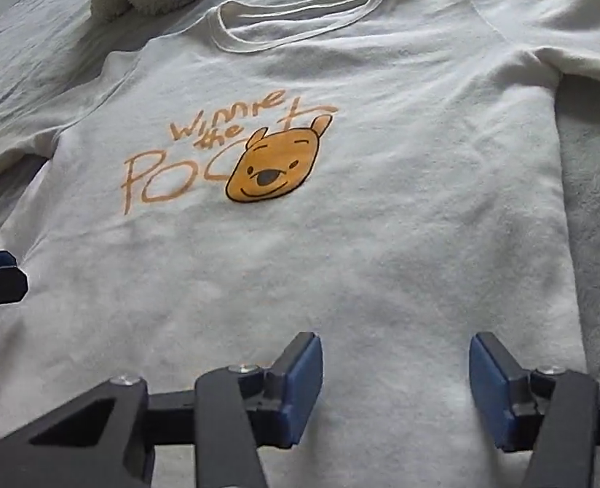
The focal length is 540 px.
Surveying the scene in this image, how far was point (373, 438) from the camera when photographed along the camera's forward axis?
151 millimetres

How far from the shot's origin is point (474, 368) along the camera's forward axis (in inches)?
5.29

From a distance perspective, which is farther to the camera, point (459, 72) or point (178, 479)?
point (459, 72)

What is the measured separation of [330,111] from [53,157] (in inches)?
8.56

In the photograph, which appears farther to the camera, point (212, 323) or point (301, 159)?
point (301, 159)

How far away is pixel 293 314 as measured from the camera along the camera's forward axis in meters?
0.194

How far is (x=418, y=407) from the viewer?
15.1 cm

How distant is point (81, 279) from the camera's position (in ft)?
0.856

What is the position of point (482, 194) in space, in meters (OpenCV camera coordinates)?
(0.067, -0.018, 0.192)

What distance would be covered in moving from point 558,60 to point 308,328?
0.567 feet

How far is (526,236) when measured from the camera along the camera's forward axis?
0.171 metres

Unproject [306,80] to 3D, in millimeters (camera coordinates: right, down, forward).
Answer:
(2, -97, 315)

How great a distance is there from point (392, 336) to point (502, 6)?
0.789 feet

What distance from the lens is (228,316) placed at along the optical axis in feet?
0.676

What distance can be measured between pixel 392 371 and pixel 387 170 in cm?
9.3

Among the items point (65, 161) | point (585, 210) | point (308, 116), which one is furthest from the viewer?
point (65, 161)

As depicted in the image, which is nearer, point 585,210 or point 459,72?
point 585,210

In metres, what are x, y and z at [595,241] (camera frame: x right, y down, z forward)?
(0.101, 0.000, 0.168)

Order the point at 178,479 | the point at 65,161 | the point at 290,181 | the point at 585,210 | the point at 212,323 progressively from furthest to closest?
the point at 65,161 → the point at 290,181 → the point at 212,323 → the point at 585,210 → the point at 178,479

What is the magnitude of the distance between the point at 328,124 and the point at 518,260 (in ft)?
0.429

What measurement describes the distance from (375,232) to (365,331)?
0.043 m

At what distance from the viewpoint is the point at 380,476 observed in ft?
0.466

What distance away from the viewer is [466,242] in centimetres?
18.2
